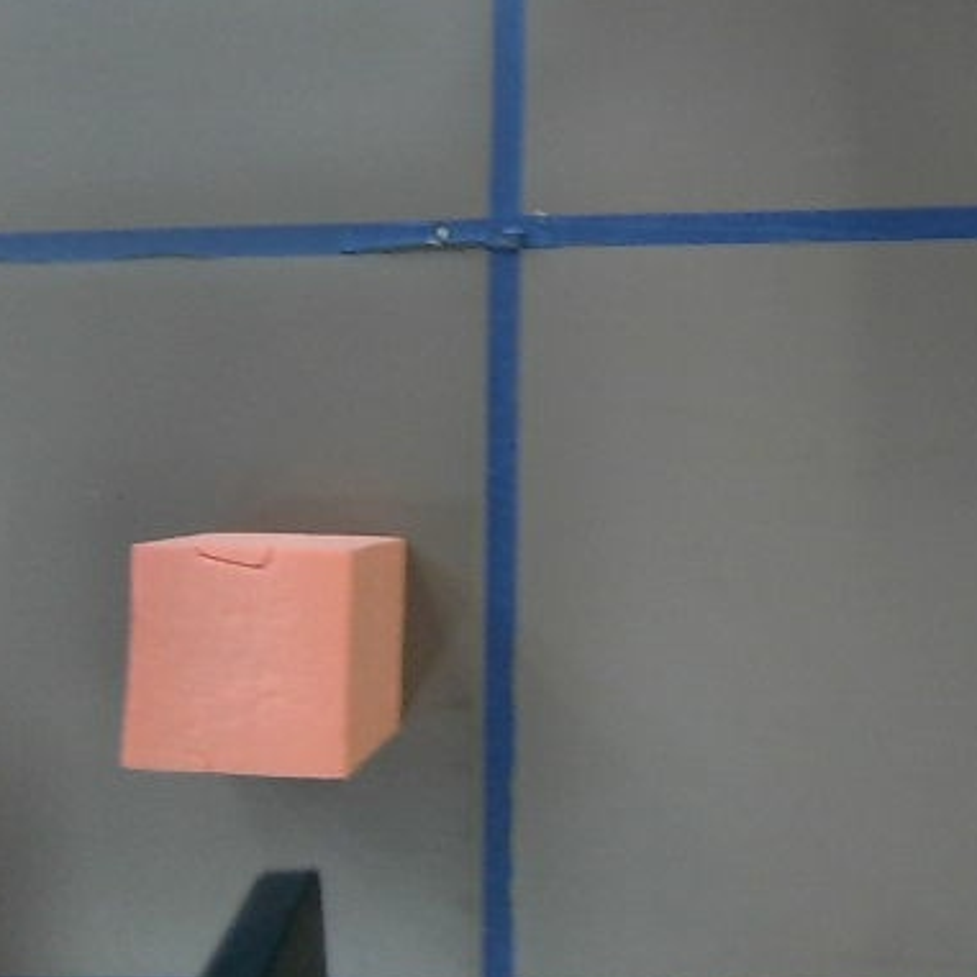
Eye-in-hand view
the orange block at (262, 632) left or right of hand = left
remaining end effector advance to the orange block at (262, 632) (centimetres) = 15
